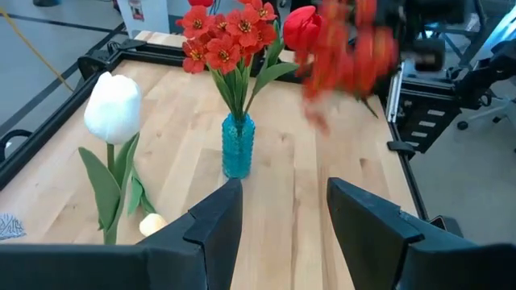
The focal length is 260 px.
How wide must the gripper open to fit around the red flower at 222,55? A rough figure will do. Say it as you would aloud.

three centimetres

What's the depth to the red flower at 222,55? A rough figure will do. Say it as you would aloud.

twenty-five centimetres

what is distance of the blue vase to the camera
A rough figure will do. Say it as you would aloud.

forty-two centimetres

